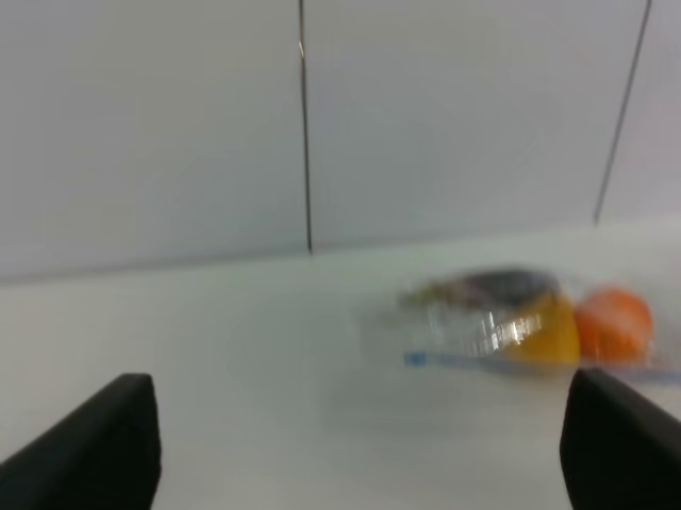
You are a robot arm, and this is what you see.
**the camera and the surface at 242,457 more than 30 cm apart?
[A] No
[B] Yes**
B

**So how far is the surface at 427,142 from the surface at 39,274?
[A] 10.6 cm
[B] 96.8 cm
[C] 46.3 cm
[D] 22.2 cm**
C

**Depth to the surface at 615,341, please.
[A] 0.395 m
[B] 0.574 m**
B

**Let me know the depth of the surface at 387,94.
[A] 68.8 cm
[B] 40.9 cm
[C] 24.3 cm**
A

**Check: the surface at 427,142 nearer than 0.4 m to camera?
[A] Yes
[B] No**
B

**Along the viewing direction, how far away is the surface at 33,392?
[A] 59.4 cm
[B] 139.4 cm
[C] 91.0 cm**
A

